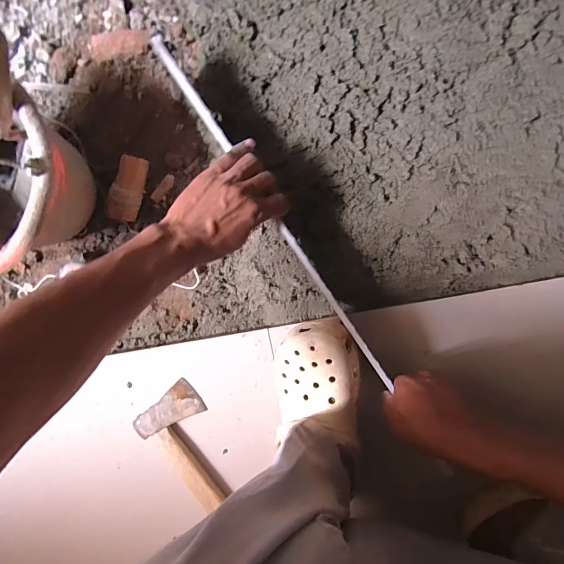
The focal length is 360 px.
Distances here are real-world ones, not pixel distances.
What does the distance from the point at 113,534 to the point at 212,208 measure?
477mm

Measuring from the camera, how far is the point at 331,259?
1.609 feet

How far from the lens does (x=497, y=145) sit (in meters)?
0.44

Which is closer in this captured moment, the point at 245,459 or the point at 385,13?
the point at 385,13

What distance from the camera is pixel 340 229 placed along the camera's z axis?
480mm

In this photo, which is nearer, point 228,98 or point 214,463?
point 228,98

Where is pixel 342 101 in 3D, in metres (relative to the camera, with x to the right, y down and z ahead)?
(0.076, -0.229, 0.451)

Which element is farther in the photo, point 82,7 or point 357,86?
point 82,7

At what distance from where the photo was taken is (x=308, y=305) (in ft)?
1.61

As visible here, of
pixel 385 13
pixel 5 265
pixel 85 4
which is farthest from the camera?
pixel 85 4

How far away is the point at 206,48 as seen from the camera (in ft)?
1.54

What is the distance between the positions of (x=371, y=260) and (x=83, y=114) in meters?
0.47

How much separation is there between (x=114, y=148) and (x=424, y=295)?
0.49 meters

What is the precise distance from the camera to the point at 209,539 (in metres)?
0.17

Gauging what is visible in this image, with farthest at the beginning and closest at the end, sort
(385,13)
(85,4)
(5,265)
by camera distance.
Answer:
(85,4) → (385,13) → (5,265)

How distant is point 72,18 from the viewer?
51.7 cm

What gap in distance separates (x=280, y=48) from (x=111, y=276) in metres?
0.37

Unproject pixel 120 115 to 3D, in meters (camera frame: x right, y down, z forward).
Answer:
(-0.235, -0.243, 0.518)

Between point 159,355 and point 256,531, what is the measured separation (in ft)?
1.19

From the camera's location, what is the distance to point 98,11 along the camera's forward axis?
20.11 inches

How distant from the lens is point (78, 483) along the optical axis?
502 mm

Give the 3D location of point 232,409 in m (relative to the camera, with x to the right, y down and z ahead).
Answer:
(-0.071, 0.184, 0.513)

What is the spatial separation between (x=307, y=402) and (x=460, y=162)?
355 mm
